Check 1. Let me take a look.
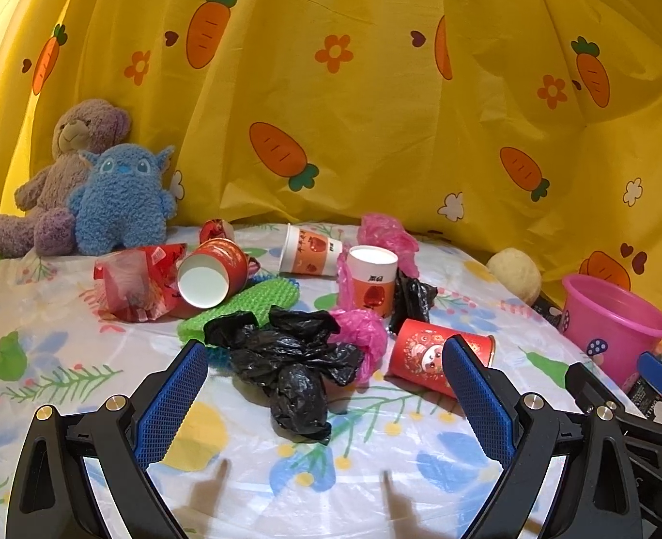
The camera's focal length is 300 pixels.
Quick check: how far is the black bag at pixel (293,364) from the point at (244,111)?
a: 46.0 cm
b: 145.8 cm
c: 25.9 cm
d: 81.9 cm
a
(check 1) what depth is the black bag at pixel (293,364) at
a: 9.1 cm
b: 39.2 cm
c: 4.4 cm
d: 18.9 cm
d
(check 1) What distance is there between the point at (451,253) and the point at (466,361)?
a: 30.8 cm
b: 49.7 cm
b
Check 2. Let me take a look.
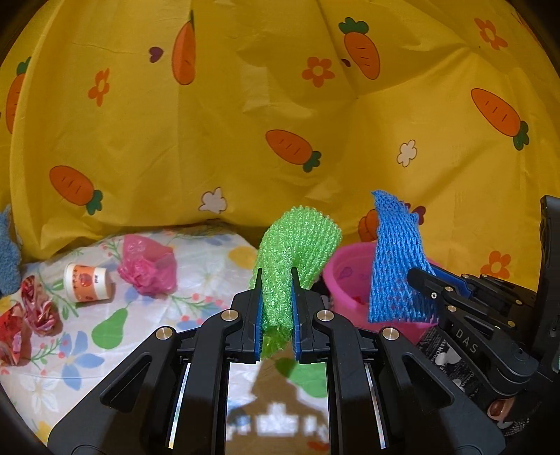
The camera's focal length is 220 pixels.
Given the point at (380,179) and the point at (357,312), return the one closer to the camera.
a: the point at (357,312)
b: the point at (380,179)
a
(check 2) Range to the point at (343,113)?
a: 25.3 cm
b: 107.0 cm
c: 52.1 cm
c
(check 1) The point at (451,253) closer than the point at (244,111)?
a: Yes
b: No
b
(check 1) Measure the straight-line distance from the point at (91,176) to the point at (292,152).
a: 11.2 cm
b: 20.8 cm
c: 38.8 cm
c
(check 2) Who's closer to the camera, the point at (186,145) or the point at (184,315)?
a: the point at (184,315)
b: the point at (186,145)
a
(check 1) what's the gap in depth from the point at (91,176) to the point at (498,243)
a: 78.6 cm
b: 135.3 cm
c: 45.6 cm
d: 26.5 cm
d
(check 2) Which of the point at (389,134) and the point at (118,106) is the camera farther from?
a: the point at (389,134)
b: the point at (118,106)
a
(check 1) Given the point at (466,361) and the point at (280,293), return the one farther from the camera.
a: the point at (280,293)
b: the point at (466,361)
a
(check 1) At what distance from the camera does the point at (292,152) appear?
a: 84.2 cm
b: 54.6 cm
b
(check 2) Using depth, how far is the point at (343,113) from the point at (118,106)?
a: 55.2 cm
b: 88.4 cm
a
